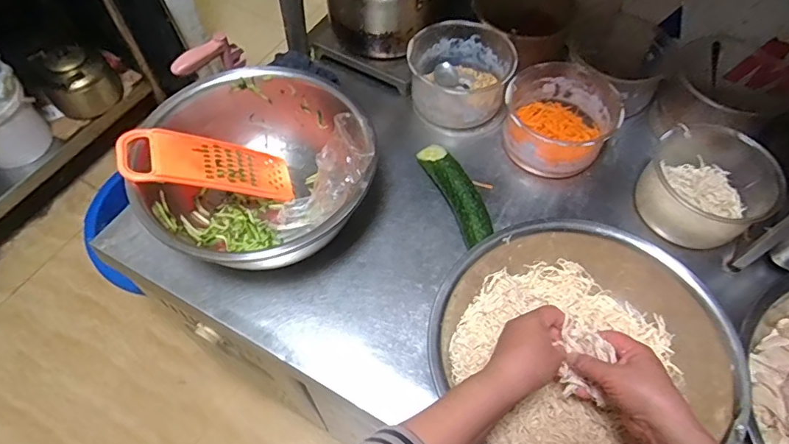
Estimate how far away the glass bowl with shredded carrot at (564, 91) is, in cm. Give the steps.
Opposite edges: (504, 120), (624, 120)
Physical size parallel to the image plane ≈ 19.7 cm
Apparent size = 624 - 504 = 120 px
Focal length ≈ 490 px
Distance from the camera = focal length · physical size / apparent size = 490 · 19.7 / 120 = 80.4 cm
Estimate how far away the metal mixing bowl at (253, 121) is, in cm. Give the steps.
Opposite edges: (125, 178), (374, 176)
Physical size parallel to the image plane ≈ 36.9 cm
Apparent size = √((374 - 125)² + (178 - 176)²) = 249 px
Distance from the camera = focal length · physical size / apparent size = 490 · 36.9 / 249 = 72.6 cm
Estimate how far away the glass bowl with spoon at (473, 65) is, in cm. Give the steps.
Opposite edges: (407, 63), (518, 63)
Physical size parallel to the image plane ≈ 19.2 cm
Apparent size = 518 - 407 = 111 px
Distance from the camera = focal length · physical size / apparent size = 490 · 19.2 / 111 = 84.8 cm
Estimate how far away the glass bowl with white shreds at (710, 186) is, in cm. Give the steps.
Opposite edges: (634, 188), (786, 188)
Physical size parallel to the image plane ≈ 23.2 cm
Apparent size = 786 - 634 = 152 px
Distance from the camera = focal length · physical size / apparent size = 490 · 23.2 / 152 = 74.8 cm
